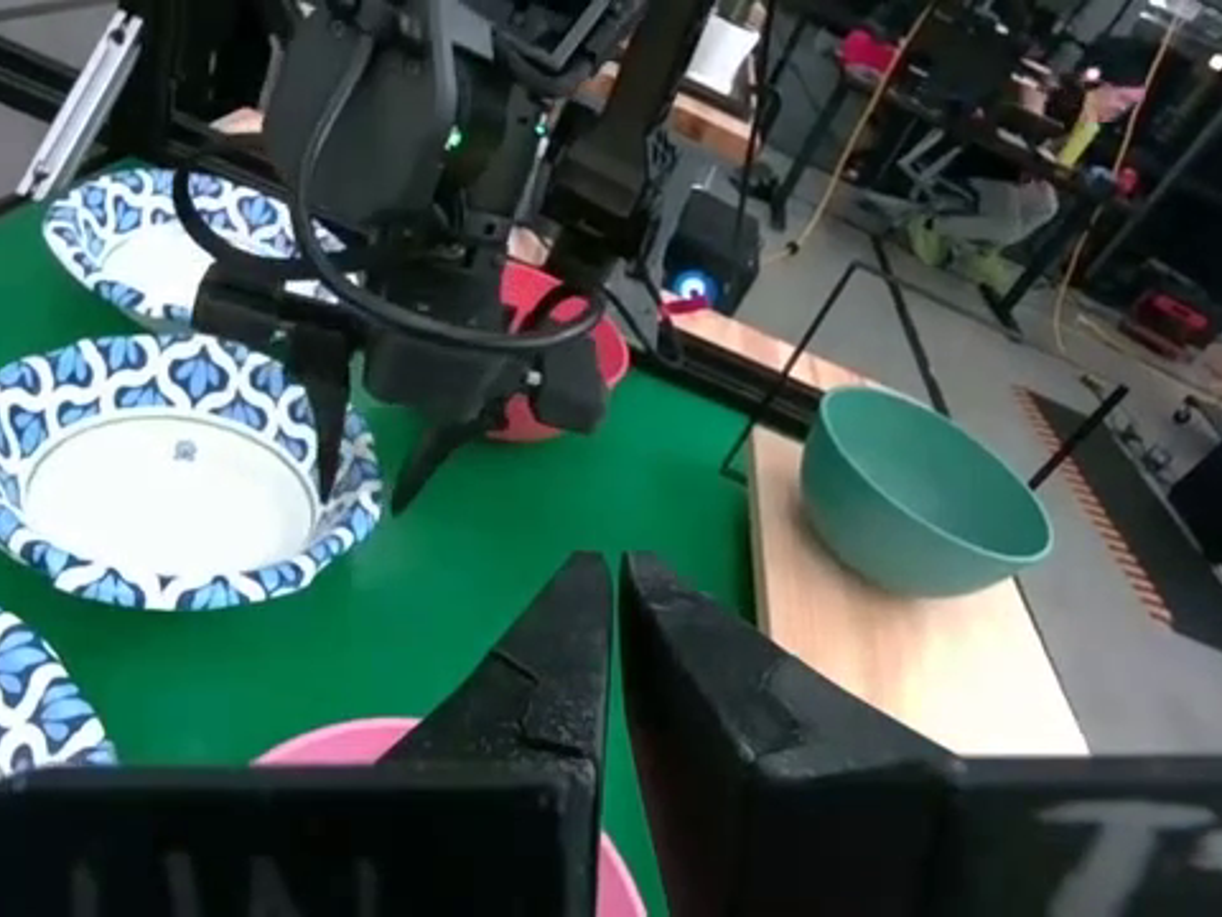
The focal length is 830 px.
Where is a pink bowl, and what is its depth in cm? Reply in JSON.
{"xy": [347, 742], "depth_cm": 26.7}
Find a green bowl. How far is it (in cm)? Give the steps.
Pixel: (887, 500)
Edge pixels: (813, 428), (1008, 575)
Apparent size = √((1008 − 813)² + (575 − 428)²) = 244 px
Real size ≈ 12.6 cm
Depth = focal length × real size ÷ apparent size = 830 × 12.6 ÷ 244 = 42.9 cm
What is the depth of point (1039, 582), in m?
2.326
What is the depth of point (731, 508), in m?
0.574
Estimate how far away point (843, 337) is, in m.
3.207
